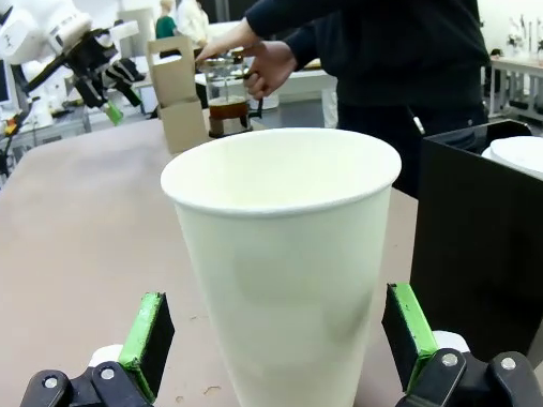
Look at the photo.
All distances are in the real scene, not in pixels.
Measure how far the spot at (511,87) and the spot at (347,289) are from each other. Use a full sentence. The estimated distance from the spot at (347,289) to the spot at (511,87) is 600.5cm.
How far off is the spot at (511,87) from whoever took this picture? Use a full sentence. The estimated depth of the spot at (511,87) from the camera is 473.8cm.
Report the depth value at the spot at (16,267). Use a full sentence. The z-distance from the camera to the spot at (16,267) is 39.5cm.
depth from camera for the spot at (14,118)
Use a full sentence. The z-distance from the camera to the spot at (14,118) is 237.8cm.
